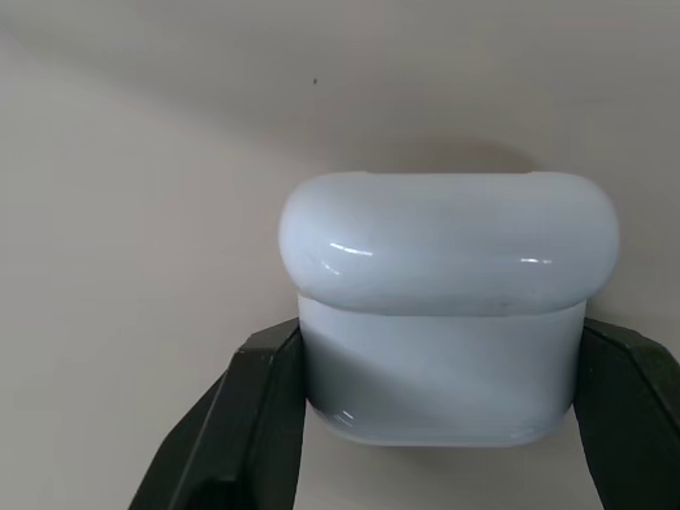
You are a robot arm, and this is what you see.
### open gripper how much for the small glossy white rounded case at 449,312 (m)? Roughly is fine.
0.05 m

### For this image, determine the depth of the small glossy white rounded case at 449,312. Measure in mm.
79 mm

